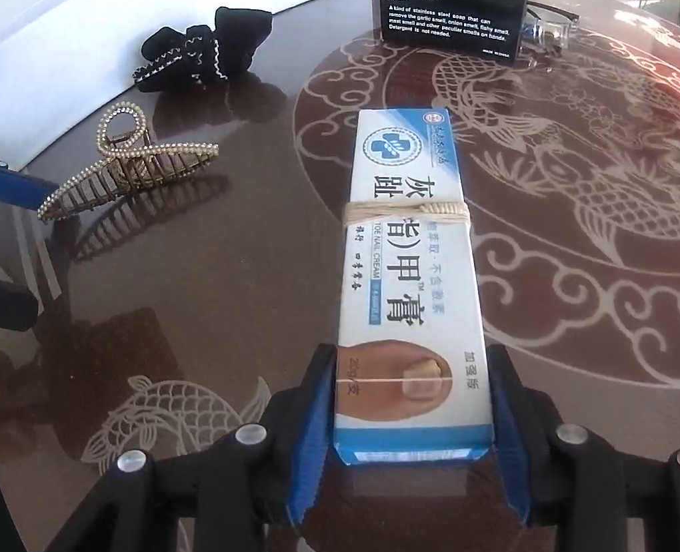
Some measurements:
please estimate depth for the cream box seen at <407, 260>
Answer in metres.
Approximately 0.123m.
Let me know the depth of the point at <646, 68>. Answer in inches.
Close to 9.2in.
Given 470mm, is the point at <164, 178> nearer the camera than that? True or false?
true
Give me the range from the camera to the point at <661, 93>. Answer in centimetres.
The camera is 21.1cm from the point at <661, 93>.
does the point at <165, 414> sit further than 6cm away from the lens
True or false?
true
